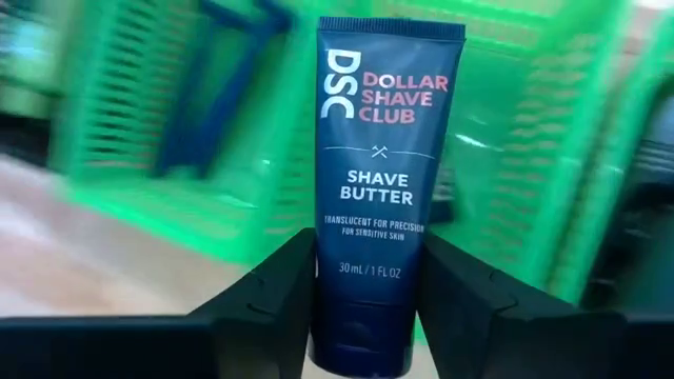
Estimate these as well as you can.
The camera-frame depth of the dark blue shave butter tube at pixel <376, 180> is 77 millimeters.
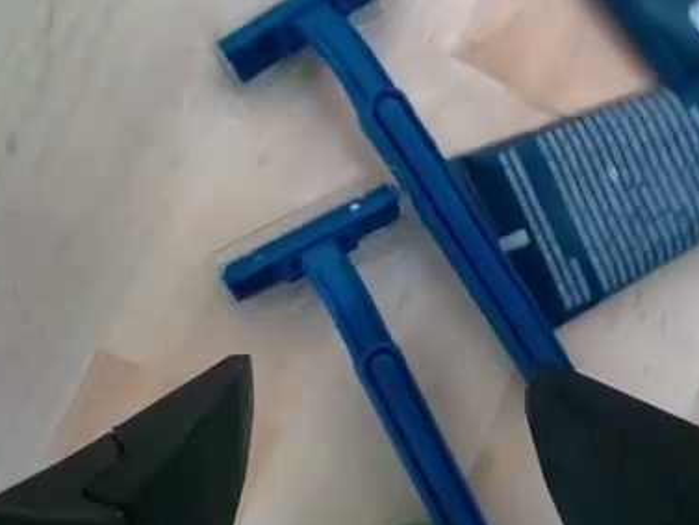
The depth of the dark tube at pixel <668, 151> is 130 millimeters.
